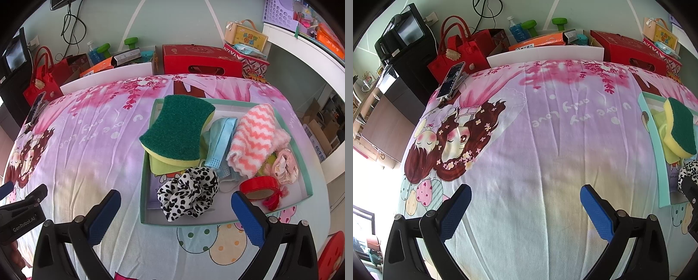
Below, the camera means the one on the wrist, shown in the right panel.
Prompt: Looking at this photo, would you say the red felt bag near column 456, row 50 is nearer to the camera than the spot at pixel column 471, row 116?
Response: nope

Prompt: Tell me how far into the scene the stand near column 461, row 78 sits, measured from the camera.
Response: 41.0 centimeters, roughly.

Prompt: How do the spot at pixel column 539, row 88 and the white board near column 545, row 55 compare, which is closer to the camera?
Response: That's the spot at pixel column 539, row 88.

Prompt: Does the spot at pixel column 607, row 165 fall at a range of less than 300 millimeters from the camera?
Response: yep

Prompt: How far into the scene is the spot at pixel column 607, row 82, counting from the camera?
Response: Looks like 24.8 centimeters.

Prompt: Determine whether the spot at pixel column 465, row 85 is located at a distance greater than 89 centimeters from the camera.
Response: nope

